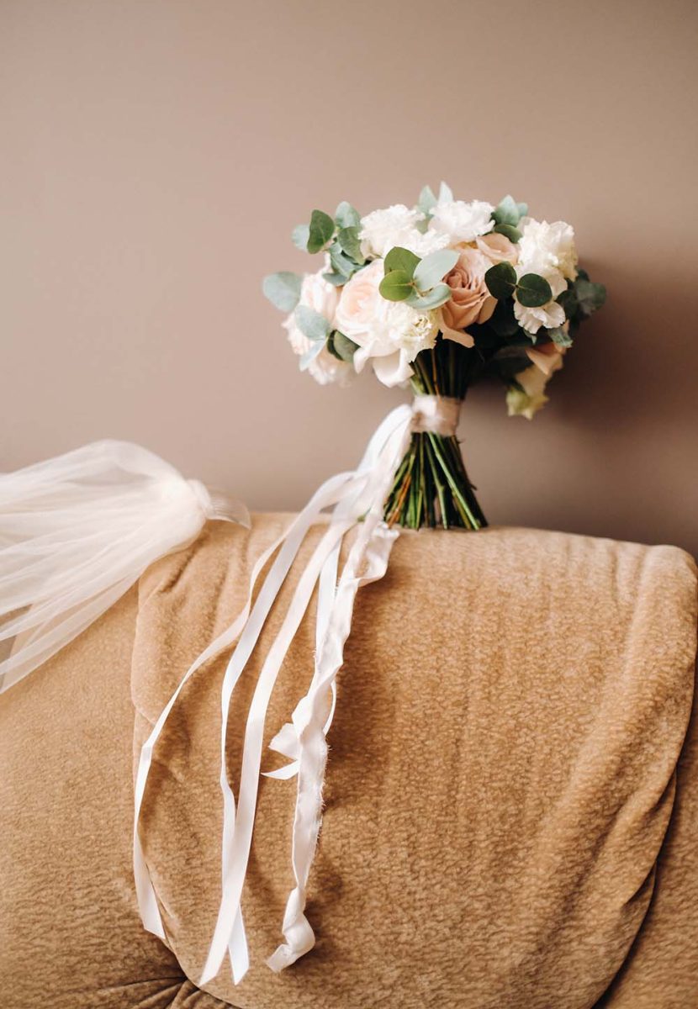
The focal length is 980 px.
### distance camera the bouquet of flowers seen at (436,322)
Round it.
Around 86 centimeters

### I need the actual distance from the spot at (606,412) to the eucalyptus sprig seen at (418,277), not the on-screen one. Round it.
Around 32 centimeters

### Report the point-to-point distance between the cream rose seen at (468,292) and the trailing ribbon seen at (319,695). Round it.
Around 38 centimeters

### i need the depth for the eucalyptus sprig seen at (418,277)
Round it.
Around 85 centimeters

### Report the point-to-point distance between the spot at (80,143) and the bouquet of flowers seen at (436,322). Round it.
Around 51 centimeters

### Distance between the spot at (184,232) and the spot at (444,802) please
Round it.
Around 69 centimeters

